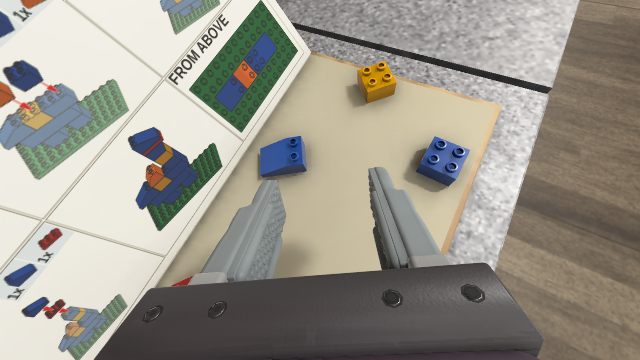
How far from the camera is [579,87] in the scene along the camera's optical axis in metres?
1.21

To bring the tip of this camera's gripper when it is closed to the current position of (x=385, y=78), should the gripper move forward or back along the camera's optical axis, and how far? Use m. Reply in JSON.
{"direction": "forward", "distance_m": 0.094}

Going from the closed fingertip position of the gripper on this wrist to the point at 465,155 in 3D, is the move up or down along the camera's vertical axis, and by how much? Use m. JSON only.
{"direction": "up", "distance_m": 0.030}

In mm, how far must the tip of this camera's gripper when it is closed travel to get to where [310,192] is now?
88

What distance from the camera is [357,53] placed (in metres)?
0.31

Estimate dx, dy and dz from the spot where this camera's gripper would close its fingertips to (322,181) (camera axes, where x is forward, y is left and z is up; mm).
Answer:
(89, 1, 7)

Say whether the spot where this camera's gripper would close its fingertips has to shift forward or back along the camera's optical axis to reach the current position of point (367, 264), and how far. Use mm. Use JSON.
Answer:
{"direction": "forward", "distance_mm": 56}

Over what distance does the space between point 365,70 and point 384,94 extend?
0.107 feet

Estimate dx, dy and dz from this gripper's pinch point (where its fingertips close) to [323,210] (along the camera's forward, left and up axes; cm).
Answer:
(7.9, 0.0, -2.1)

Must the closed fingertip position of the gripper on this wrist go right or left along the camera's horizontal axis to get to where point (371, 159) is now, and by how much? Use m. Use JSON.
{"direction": "right", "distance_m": 0.049}

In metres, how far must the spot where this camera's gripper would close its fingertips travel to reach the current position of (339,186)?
0.09

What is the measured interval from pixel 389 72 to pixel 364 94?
0.108ft

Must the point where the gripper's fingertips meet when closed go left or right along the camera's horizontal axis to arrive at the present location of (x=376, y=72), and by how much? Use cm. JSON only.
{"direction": "right", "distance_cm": 5.7}

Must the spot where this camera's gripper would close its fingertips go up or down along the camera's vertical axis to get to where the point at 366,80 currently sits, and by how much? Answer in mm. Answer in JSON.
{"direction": "up", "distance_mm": 113}

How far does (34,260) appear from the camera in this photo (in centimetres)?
17.0

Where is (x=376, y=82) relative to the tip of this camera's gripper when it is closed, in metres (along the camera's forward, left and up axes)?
(0.094, -0.055, 0.108)

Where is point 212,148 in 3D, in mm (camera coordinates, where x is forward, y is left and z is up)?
(239, 107, 31)

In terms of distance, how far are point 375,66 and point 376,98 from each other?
3.3cm

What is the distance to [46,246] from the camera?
0.17 m

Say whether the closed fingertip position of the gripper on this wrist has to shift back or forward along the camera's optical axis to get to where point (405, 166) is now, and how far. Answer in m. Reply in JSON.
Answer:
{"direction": "forward", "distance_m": 0.082}
